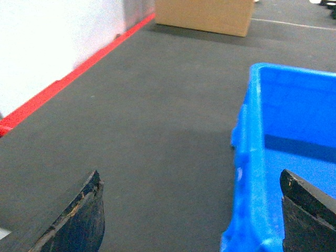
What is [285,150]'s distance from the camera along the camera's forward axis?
442 millimetres

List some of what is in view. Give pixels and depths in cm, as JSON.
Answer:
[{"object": "dark table", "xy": [151, 121], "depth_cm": 51.6}]

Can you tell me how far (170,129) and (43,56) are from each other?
42.7 centimetres

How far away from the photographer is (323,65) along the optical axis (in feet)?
2.644

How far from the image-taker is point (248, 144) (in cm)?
25.3

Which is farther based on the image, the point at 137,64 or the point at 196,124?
the point at 137,64

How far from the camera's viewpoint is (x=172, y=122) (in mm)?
514

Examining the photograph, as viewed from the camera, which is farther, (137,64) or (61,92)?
(137,64)

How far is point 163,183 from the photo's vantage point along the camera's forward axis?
385 mm

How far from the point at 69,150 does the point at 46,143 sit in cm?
6.1

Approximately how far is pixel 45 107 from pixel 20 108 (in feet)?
0.217

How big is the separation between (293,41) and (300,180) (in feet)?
3.682

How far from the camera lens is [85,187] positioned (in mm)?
84

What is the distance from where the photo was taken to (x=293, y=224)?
3.52 inches

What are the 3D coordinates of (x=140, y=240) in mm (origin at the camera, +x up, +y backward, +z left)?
(-162, -311, 49)

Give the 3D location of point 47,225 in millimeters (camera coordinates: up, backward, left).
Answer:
(-29, -65, 39)

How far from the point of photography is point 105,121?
0.514m

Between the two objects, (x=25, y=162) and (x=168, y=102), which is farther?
(x=168, y=102)
